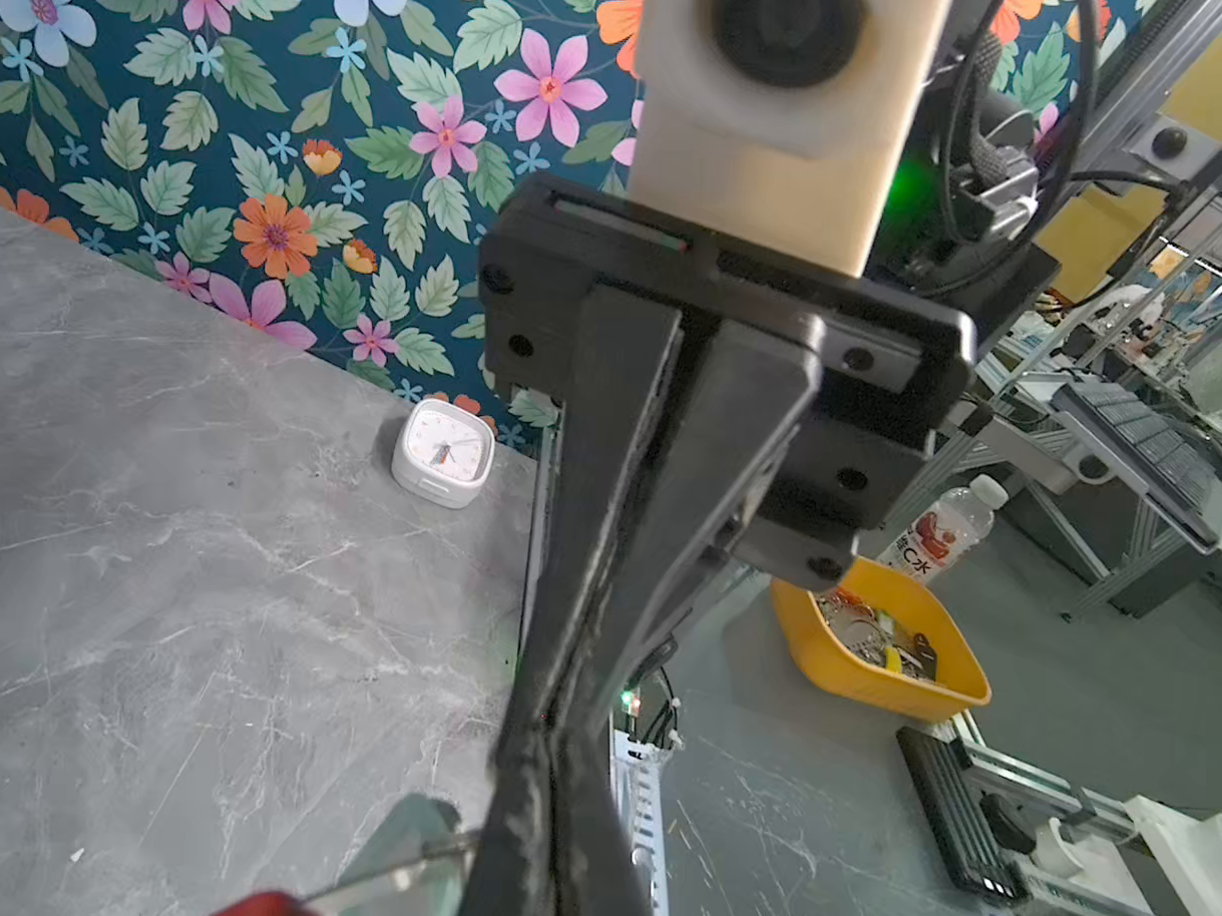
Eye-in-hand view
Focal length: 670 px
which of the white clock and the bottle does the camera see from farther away the bottle
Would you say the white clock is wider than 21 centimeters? no
